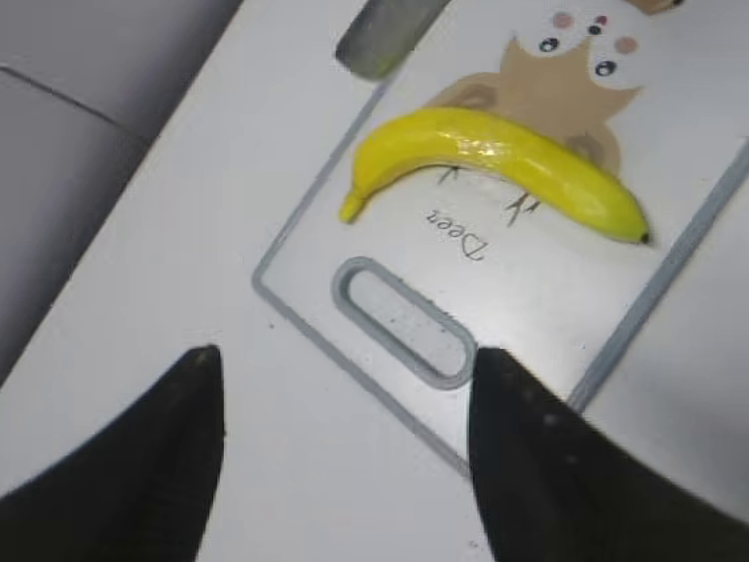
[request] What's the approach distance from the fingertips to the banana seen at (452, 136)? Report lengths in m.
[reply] 0.287 m
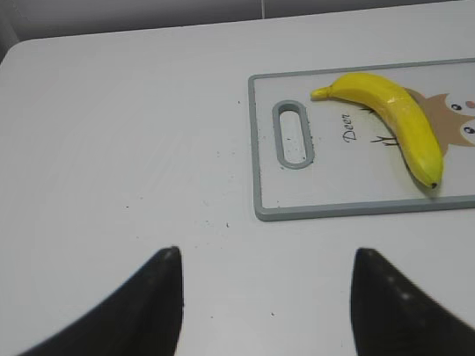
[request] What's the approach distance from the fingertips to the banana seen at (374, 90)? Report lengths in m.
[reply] 0.379 m
